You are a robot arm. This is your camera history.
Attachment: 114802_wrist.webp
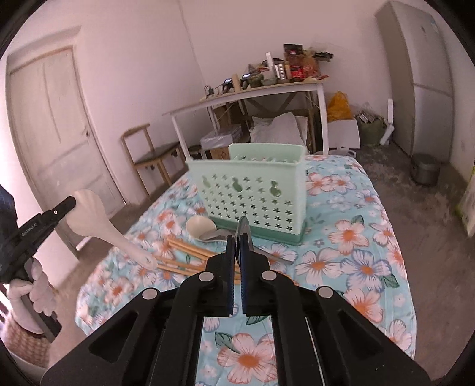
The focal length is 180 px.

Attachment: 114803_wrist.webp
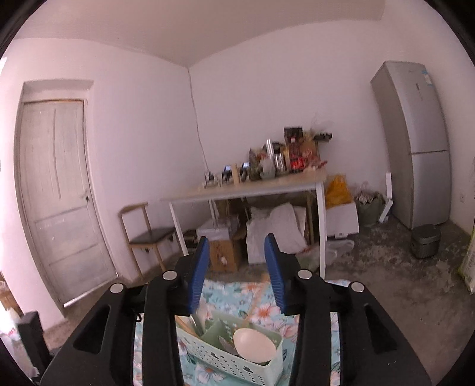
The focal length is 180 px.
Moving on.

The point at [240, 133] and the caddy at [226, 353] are 240.8 centimeters apart.
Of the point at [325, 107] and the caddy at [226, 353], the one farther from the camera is the point at [325, 107].
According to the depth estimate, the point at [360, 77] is 145.9 centimeters from the camera.
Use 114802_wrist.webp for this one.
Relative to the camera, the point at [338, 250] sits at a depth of 23.1 centimeters.
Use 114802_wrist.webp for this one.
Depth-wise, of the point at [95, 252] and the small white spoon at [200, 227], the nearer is the small white spoon at [200, 227].
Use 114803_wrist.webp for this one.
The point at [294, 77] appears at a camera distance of 185.2 centimeters.
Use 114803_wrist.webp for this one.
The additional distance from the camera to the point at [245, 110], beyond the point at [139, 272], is 77.2 centimeters.
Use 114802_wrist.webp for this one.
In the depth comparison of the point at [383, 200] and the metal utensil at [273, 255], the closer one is the metal utensil at [273, 255].
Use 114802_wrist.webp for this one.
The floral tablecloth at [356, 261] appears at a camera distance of 20.1 centimeters.
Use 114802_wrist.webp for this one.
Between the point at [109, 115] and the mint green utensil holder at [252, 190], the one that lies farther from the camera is the point at [109, 115].
